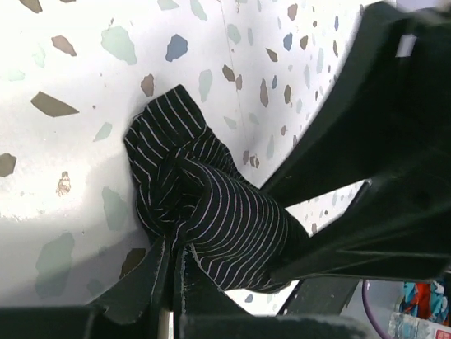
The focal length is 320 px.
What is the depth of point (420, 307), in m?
0.802
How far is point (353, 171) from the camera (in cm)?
18.6
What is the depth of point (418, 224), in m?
0.142
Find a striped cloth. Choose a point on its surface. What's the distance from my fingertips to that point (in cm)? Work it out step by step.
Where the fingertips would meet: pixel (175, 247), depth ≈ 14.8 cm
Striped cloth: pixel (186, 152), depth ≈ 15.7 cm
Ahead = object depth − fingertip depth = 15.7 − 14.8 = 0.9 cm
Right of the fingertips ≈ 0.5 cm
Down from the fingertips ≈ -4.5 cm
Distance = √(ahead² + right² + down²) = √(0.9² + 0.5² + (-4.5)²) = 4.6 cm
